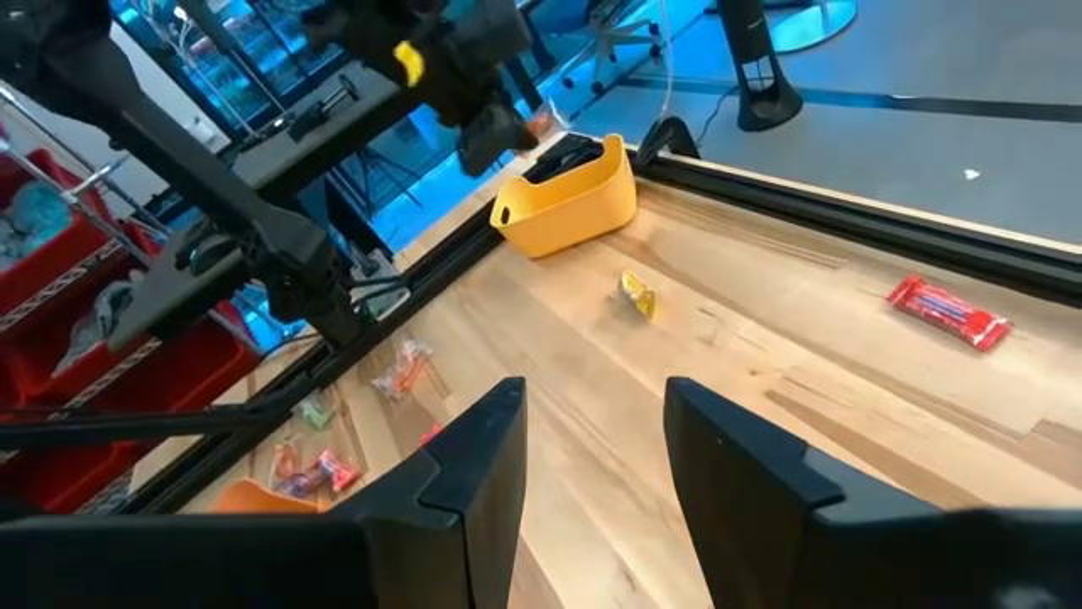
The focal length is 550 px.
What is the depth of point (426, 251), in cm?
71.2
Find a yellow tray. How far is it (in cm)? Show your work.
Position in the image: (550, 213)
Edges: (502, 232), (631, 173)
Size in pixels = √((631 - 502)² + (232 - 173)²) = 142 px
Real size ≈ 14.5 cm
Distance from the camera = focal length × real size / size in pixels = 550 × 14.5 / 142 = 56.2 cm
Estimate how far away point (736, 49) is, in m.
2.077
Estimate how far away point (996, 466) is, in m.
0.265
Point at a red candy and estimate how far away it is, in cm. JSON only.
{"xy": [925, 301], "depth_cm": 33.8}
